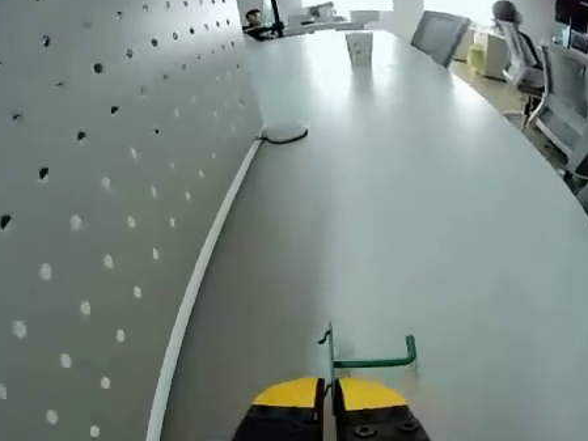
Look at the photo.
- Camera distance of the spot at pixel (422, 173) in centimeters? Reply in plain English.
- The image puts the spot at pixel (422, 173) at a depth of 23.2 cm.
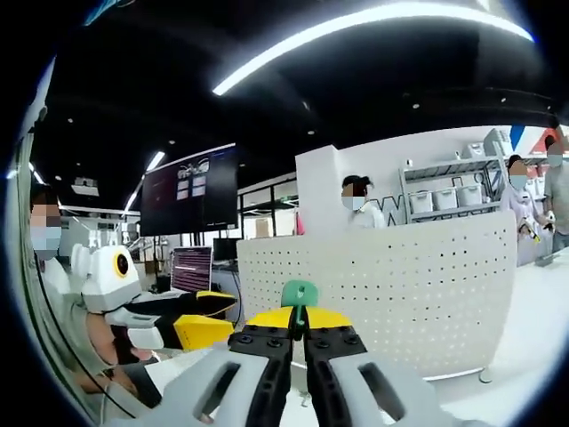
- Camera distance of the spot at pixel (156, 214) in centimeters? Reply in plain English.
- The image puts the spot at pixel (156, 214) at a depth of 72.9 cm.
